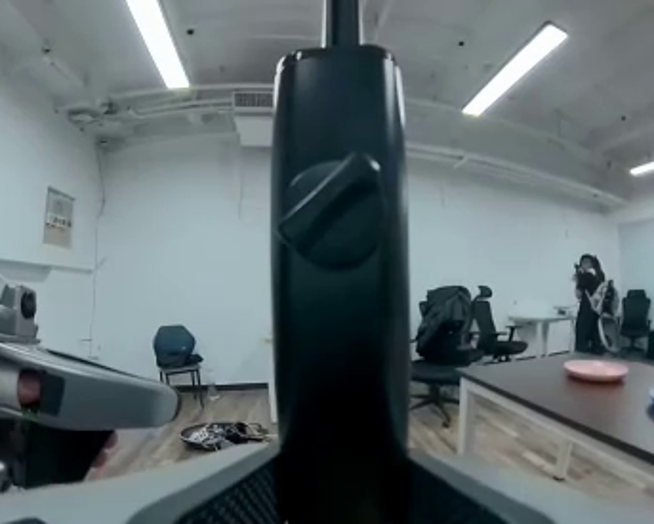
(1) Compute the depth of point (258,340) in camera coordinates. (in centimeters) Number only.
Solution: 319
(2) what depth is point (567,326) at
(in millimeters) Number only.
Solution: 3553
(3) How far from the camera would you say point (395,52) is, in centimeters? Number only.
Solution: 267
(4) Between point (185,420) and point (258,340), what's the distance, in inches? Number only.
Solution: 47
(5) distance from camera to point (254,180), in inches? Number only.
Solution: 133
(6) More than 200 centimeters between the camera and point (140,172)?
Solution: Yes
